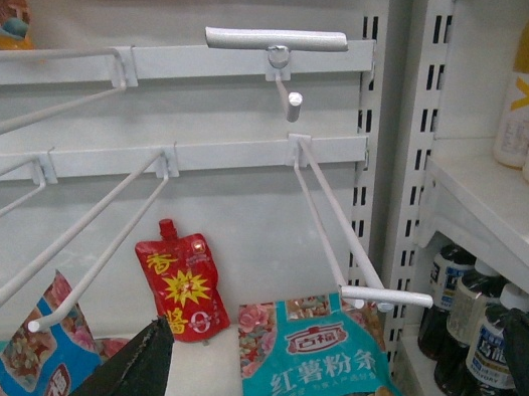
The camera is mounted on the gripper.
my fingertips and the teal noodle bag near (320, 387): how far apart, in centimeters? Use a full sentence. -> The teal noodle bag near (320, 387) sits 36.5 cm from the gripper's fingertips.
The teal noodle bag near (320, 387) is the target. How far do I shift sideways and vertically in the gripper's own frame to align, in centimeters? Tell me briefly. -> Move the gripper 1.5 cm right and 28.7 cm down.
